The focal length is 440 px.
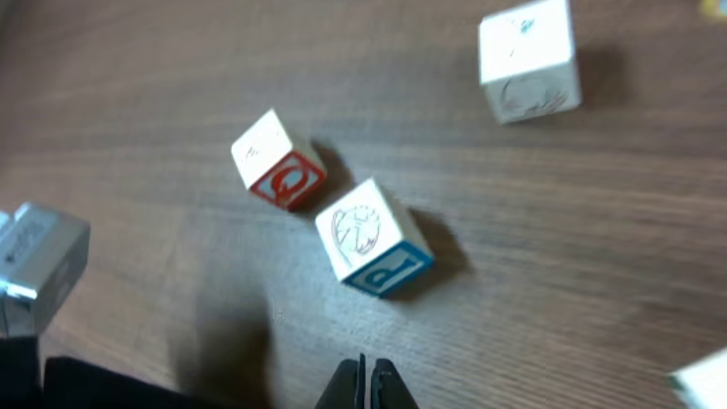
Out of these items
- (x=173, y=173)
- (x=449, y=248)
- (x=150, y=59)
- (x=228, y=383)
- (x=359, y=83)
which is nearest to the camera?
(x=449, y=248)

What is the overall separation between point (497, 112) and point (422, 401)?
0.114m

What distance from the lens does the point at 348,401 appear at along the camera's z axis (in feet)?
0.233

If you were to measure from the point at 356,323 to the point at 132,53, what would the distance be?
33.6cm

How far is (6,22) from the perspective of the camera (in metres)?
0.642

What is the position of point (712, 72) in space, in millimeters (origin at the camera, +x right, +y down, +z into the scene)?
(120, -45, 151)

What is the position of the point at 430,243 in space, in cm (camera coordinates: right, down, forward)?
(2.7, 1.6, 18.0)

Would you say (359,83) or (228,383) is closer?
(228,383)

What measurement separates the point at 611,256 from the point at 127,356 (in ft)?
0.814

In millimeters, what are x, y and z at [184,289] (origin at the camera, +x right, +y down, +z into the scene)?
(-98, 47, 243)

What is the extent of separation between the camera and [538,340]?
0.146 metres

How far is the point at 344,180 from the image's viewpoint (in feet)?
0.703

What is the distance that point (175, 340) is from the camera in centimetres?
23.2

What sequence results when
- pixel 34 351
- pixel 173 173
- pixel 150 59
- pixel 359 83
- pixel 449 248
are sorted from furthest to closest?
pixel 150 59, pixel 173 173, pixel 359 83, pixel 449 248, pixel 34 351

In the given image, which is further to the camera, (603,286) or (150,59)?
(150,59)

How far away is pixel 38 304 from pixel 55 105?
1.155 ft

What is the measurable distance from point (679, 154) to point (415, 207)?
0.314 ft

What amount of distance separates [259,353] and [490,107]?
0.493 feet

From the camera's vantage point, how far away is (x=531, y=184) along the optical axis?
168 mm

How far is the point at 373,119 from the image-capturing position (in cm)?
22.0

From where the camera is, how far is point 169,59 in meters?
0.350

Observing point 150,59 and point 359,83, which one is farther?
point 150,59

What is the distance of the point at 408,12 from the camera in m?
0.235
